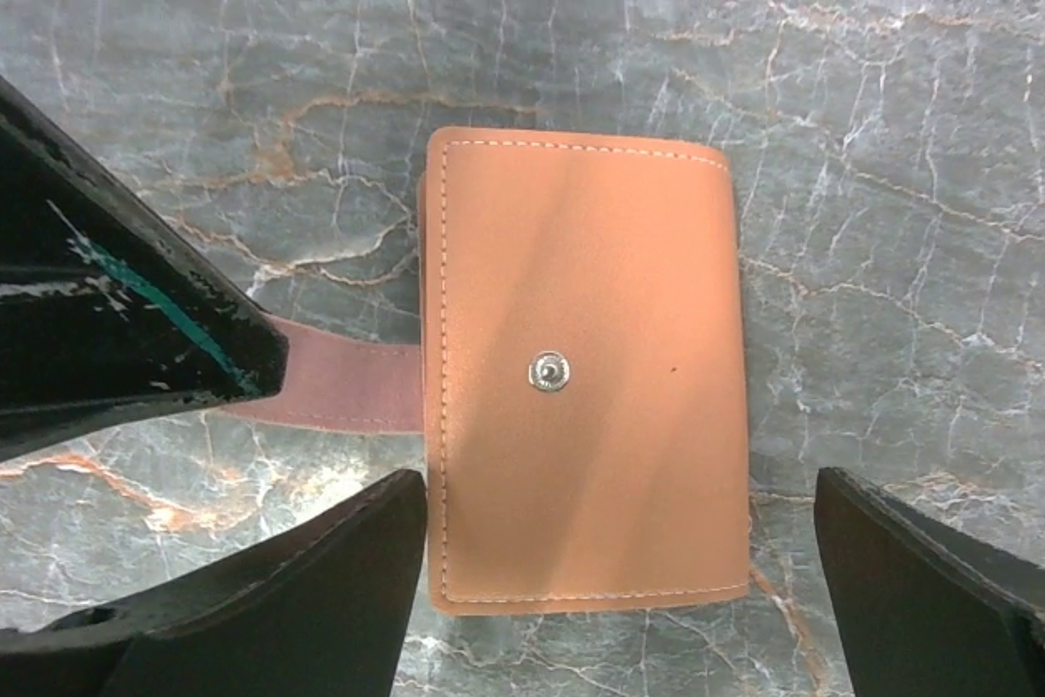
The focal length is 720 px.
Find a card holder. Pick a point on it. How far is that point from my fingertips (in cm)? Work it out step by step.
Where the fingertips would meet: pixel (621, 484), depth ≈ 14.9 cm
Card holder: pixel (591, 368), depth ≈ 15.7 cm
Forward = object depth − fingertip depth = 15.7 − 14.9 = 0.8 cm
Right of the fingertips ≈ -0.7 cm
Down from the fingertips ≈ -2.4 cm
Total distance = √(forward² + right² + down²) = √(0.8² + (-0.7)² + (-2.4)²) = 2.6 cm
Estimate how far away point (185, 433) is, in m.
0.18
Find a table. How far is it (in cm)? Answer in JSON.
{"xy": [1009, 250], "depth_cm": 19.2}
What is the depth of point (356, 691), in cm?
11.0
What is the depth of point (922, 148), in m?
0.19
